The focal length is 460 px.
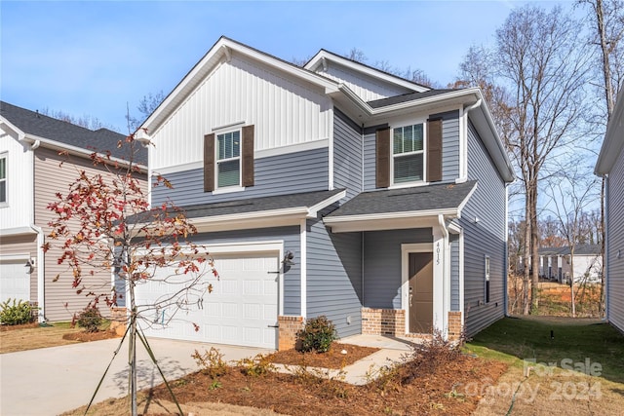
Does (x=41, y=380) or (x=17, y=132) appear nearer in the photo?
(x=41, y=380)

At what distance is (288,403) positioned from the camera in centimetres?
562

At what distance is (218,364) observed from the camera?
686cm

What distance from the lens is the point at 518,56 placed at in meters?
21.8

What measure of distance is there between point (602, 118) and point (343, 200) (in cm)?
1577

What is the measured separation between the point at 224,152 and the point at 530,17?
1761 centimetres

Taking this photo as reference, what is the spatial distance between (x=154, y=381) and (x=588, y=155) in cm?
2180

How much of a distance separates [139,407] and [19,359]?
15.8ft

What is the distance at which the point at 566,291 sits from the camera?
2758 cm

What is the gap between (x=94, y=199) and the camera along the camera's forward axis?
14.8ft

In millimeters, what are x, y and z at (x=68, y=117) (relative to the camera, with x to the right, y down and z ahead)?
(-17202, -6412, 32438)

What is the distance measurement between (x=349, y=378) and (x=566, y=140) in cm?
1950

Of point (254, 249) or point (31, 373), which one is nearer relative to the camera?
point (31, 373)

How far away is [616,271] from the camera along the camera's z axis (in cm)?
1283

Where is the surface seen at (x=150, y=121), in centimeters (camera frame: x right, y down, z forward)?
(-447, -240, 1270)

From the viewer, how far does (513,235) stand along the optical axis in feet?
116

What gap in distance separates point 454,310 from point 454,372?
2.78 metres

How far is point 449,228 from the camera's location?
9250mm

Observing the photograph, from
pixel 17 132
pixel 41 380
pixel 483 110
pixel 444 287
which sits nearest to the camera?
pixel 41 380

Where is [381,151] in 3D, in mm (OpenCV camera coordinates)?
(1707, -1385, 11234)

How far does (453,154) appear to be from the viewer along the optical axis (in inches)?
409

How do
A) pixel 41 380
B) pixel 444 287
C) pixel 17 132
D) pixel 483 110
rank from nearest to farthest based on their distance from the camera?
pixel 41 380
pixel 444 287
pixel 483 110
pixel 17 132

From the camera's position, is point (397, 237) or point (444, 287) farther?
point (397, 237)
